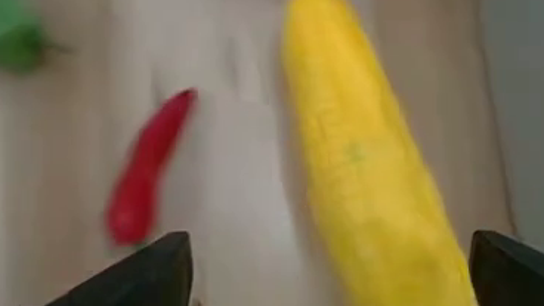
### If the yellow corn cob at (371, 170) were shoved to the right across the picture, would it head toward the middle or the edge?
The edge.

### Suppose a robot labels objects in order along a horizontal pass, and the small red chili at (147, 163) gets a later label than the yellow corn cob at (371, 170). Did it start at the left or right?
Right.

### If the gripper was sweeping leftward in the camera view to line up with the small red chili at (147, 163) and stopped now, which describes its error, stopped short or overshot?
Stopped short.

